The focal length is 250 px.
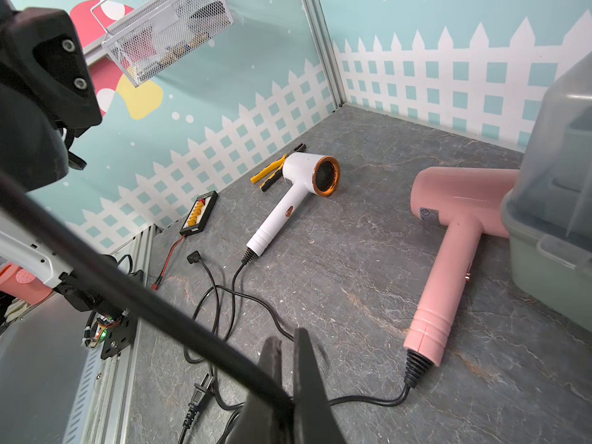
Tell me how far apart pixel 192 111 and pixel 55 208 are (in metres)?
0.460

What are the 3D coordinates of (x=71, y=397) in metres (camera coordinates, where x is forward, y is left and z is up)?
(0.435, 0.410, -0.299)

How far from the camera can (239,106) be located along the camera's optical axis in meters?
0.725

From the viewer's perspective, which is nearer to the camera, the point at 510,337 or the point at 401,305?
the point at 510,337

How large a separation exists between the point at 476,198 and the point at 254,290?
0.339 m

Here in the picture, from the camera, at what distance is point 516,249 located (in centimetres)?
24.0

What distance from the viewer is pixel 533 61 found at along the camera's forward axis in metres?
0.357

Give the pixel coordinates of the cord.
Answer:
[217,294]

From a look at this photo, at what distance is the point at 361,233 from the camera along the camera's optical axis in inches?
16.50

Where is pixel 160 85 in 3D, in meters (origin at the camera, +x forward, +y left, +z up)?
(0.623, 0.358, 0.334)

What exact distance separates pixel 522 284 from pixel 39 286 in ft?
3.713

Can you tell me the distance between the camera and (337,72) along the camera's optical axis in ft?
2.532

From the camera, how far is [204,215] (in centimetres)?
65.0

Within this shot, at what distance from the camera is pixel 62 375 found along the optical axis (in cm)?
48.1

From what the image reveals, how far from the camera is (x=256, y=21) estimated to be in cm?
64.7

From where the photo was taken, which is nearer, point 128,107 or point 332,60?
point 128,107

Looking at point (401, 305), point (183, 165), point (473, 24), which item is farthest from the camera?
point (183, 165)

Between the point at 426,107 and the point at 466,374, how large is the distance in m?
0.495
